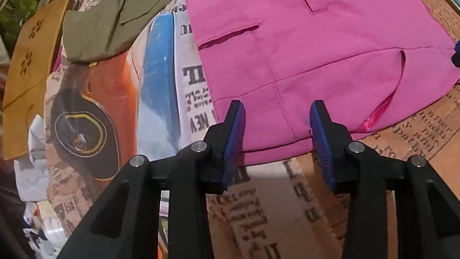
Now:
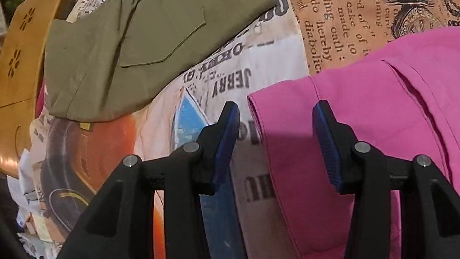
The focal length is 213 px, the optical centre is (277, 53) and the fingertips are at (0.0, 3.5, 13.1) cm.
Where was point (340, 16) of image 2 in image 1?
out of view
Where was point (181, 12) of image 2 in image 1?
out of view
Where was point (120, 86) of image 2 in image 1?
[119, 34]
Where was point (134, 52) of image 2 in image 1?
[129, 14]
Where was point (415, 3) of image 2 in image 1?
out of view
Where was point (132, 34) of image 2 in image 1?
[127, 5]
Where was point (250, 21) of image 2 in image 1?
out of view
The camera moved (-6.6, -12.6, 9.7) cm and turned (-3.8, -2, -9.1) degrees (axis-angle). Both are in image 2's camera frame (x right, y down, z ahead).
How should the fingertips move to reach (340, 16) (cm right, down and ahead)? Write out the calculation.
Match in image 1: out of view, so can't triangulate
Depth by eye ≈ 17.1 cm
Right of the camera ≈ 5.3 cm
Down from the camera ≈ -3.1 cm
From the fingertips = (right, down, depth) - fingertips = (5.3, -3.1, 17.1) - (0.0, 3.5, 13.1) = (5.3, -6.6, 4.0) cm
If I closed now, would that point be between the fingertips? no
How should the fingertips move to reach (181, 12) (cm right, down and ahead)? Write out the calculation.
Match in image 1: out of view, so can't triangulate
Depth by eye ≈ 22.8 cm
Right of the camera ≈ -11.2 cm
Down from the camera ≈ -4.8 cm
From the fingertips = (right, down, depth) - fingertips = (-11.2, -4.8, 22.8) - (0.0, 3.5, 13.1) = (-11.2, -8.3, 9.7) cm
If I closed now, would that point be between the fingertips? no
